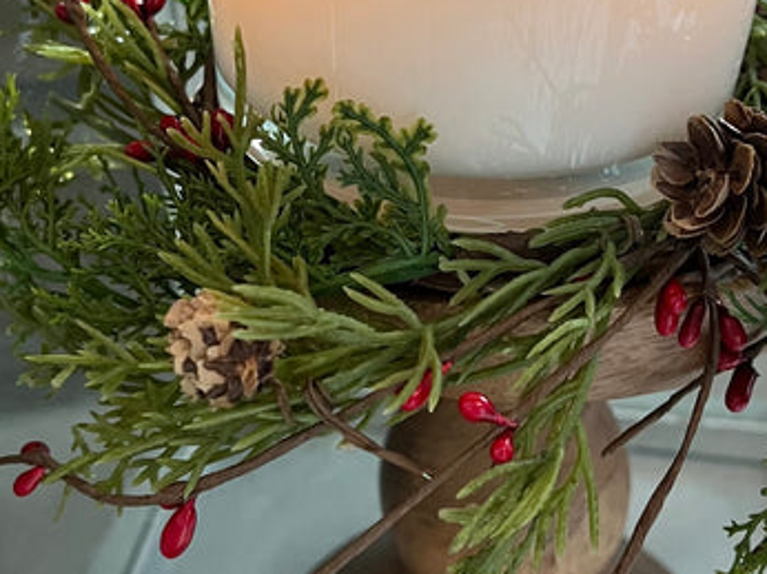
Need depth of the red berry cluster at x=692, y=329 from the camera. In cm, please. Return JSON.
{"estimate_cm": 35.3}
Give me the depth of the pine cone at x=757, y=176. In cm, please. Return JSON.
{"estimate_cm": 34.2}
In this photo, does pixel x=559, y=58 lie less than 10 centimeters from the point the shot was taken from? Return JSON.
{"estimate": false}
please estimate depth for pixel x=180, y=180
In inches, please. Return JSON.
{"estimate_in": 15.1}
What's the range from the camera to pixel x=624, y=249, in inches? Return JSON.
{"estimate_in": 14.1}
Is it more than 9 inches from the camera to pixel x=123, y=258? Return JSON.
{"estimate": true}
